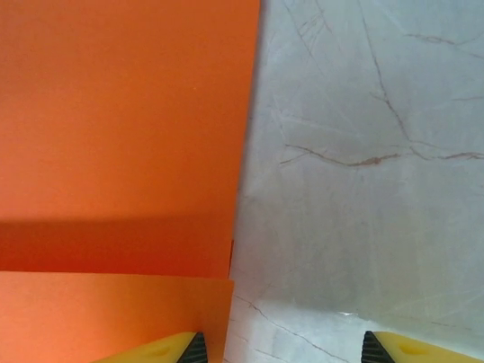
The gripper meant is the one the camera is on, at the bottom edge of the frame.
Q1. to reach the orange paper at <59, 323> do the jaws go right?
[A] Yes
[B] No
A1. B

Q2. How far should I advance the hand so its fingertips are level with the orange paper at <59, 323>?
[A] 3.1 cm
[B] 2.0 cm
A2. B

